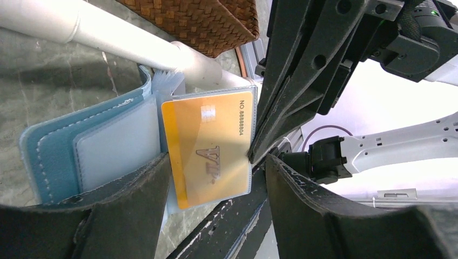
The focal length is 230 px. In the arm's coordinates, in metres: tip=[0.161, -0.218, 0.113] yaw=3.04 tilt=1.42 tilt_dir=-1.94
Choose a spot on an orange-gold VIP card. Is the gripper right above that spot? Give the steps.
Orange-gold VIP card: pixel (209, 117)
Going straight down, the gripper lands at: (209, 159)
Error right in the picture ~ -0.018 m
Error up in the picture ~ 0.020 m
Picture right, in the arm's axes = (cos(yaw), sin(yaw)) = (cos(3.04), sin(3.04)) = (-0.995, 0.101)
Picture up, in the arm's axes = (-sin(yaw), cos(yaw)) = (-0.101, -0.995)
Move = error right * picture right + error up * picture up = -0.018 * (-0.995, 0.101) + 0.020 * (-0.101, -0.995) = (0.016, -0.022) m
Target = tip + move = (0.161, -0.218) + (0.016, -0.022) = (0.177, -0.240) m
Distance to move = sqrt(0.016**2 + (-0.022)**2) = 0.027 m
Lined up (within 0.02 m)? 0.027 >= 0.02, so no
